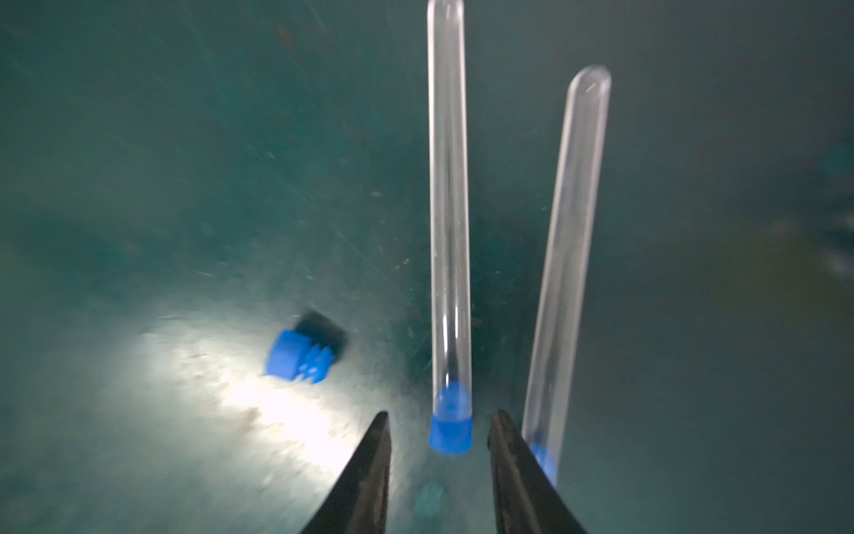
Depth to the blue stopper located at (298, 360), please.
11.1 centimeters, roughly.
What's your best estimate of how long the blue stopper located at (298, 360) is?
I'd put the blue stopper located at (298, 360) at 2.2 centimeters.
